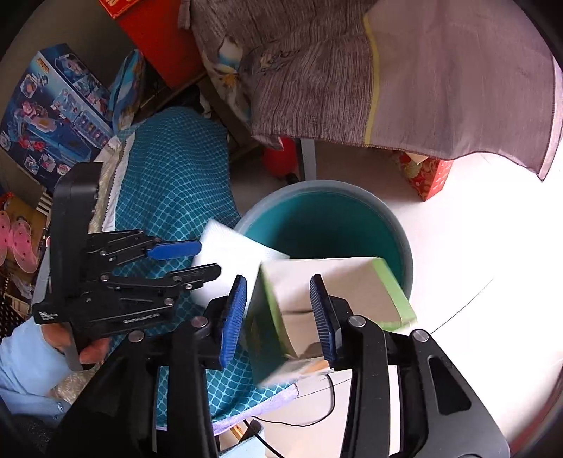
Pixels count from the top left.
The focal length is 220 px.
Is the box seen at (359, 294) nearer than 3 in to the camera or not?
No.
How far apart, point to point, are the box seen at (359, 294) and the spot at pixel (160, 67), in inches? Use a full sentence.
The vector from the box seen at (359, 294) to the spot at pixel (160, 67) has a length of 30.4 in.
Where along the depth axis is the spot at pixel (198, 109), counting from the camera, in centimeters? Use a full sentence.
The camera sees the spot at pixel (198, 109) at a depth of 62.0 cm.
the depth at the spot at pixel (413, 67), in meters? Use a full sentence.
In camera coordinates, the spot at pixel (413, 67) has a depth of 0.233 m.
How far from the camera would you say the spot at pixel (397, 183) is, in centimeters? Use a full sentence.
The distance between the lens and the spot at pixel (397, 183) is 68.5 cm.
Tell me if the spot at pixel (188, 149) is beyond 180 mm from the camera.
Yes.
